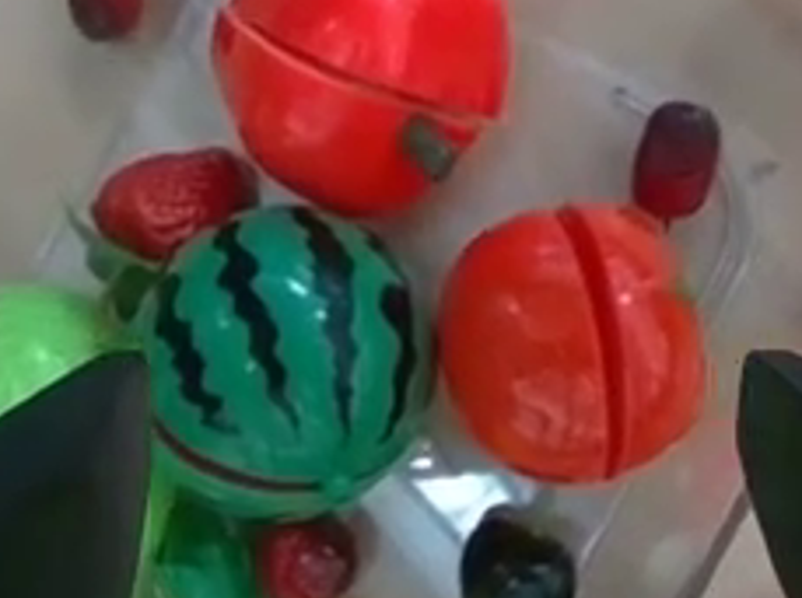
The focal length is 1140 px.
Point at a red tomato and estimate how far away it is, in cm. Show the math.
Position in the image: (576, 340)
Edge pixels: (518, 214), (619, 475)
Size in pixels = √((619 - 518)² + (475 - 214)²) = 280 px
Real size ≈ 5.2 cm
Distance from the camera = focal length · real size / size in pixels = 1140 · 5.2 / 280 = 21.2 cm
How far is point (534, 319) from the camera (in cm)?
20.7
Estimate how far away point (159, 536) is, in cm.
23.8
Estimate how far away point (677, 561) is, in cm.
24.9
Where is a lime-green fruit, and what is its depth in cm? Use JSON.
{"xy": [15, 365], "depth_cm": 23.2}
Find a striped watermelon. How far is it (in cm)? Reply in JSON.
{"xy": [281, 358], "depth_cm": 20.7}
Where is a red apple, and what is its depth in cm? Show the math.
Position in the image: (358, 71)
Edge pixels: (218, 75), (506, 75)
Size in pixels = 506 - 218 = 288 px
Real size ≈ 5.8 cm
Distance from the camera = focal length · real size / size in pixels = 1140 · 5.8 / 288 = 23.0 cm
